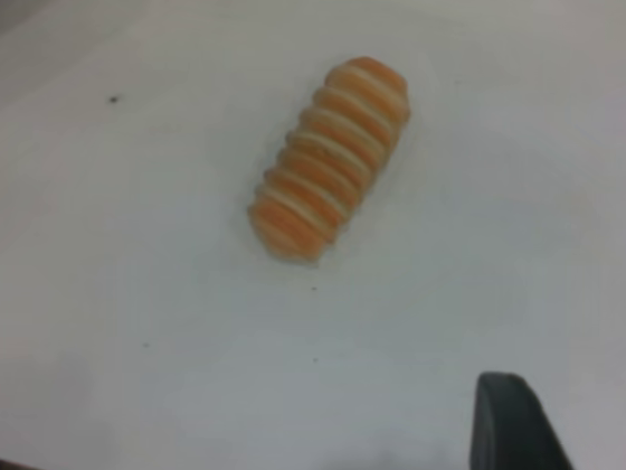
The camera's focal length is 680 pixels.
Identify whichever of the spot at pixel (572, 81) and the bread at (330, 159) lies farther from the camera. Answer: The spot at pixel (572, 81).
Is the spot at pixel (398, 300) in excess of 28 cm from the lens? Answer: Yes.
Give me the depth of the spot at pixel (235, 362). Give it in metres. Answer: 0.420 m.
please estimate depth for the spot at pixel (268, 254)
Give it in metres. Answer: 0.442 m.
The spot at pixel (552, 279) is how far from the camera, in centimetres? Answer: 44.5 cm.
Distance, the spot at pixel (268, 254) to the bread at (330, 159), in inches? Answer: 3.0 in.
